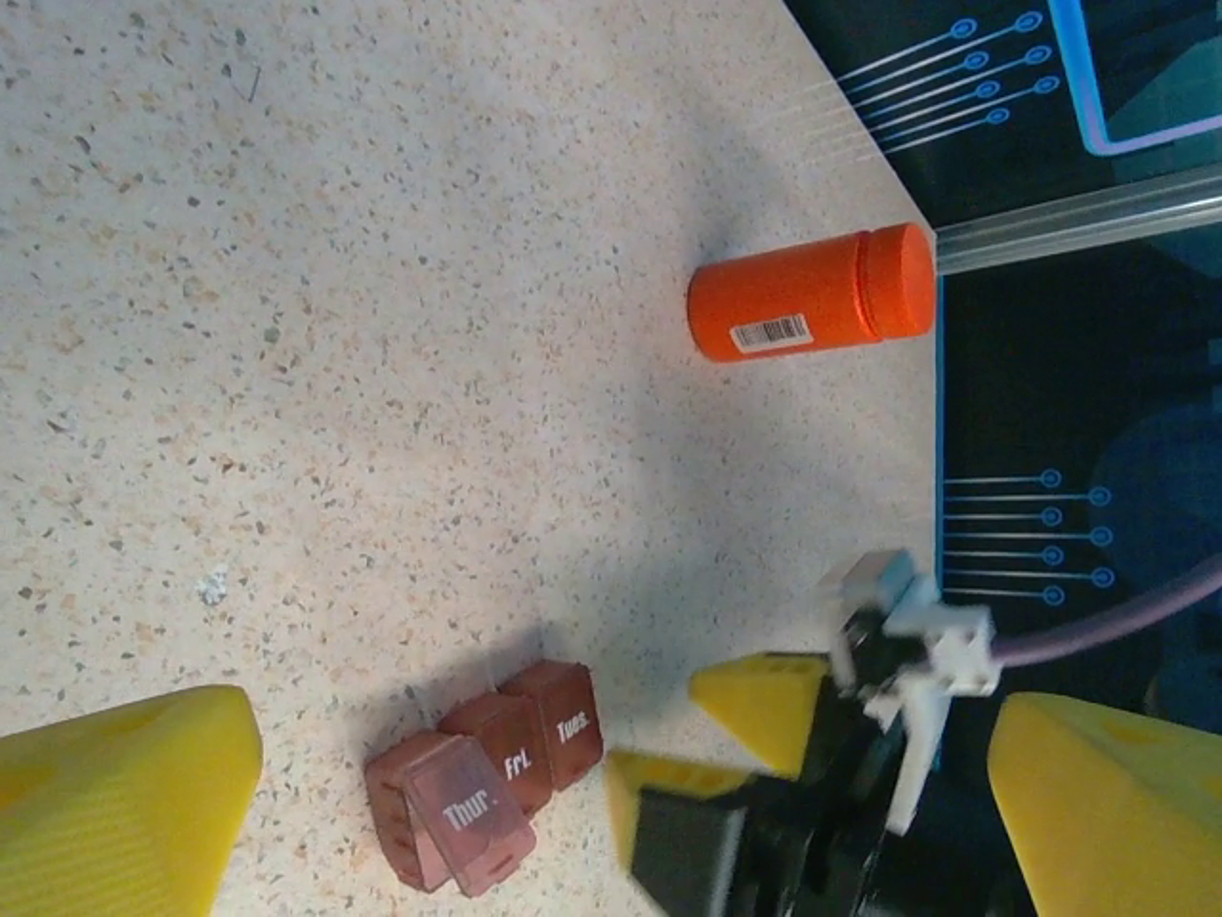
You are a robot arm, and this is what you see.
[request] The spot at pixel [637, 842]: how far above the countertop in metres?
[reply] 0.047 m
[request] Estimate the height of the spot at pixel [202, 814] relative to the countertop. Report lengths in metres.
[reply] 0.115 m
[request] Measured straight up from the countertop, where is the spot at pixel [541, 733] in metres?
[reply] 0.023 m
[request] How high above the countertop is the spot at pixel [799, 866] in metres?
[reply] 0.104 m
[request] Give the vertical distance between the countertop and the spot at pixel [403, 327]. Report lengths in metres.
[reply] 0.000 m
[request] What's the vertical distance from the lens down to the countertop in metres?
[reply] 0.205 m
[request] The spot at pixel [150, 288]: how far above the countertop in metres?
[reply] 0.000 m
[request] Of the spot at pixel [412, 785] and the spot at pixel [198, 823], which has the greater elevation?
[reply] The spot at pixel [198, 823]
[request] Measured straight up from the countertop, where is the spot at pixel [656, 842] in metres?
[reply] 0.055 m
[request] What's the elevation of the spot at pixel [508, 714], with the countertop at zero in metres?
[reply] 0.022 m
